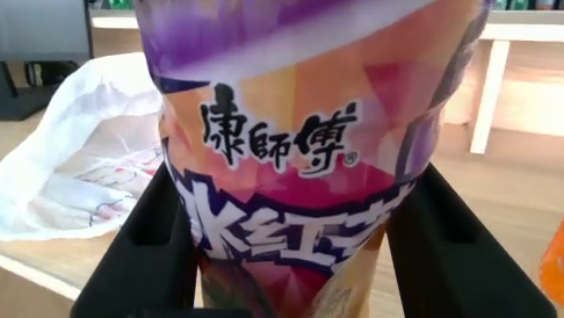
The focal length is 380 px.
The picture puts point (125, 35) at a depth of 81.0 cm.
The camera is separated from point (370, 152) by 6.8 cm.
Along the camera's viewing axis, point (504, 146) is 55.8 cm out.
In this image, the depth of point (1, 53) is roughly 74.7 cm.
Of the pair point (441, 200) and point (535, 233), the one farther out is point (535, 233).
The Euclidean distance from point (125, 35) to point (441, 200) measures 85.7 cm.
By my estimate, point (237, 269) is 8.6 cm from the camera.
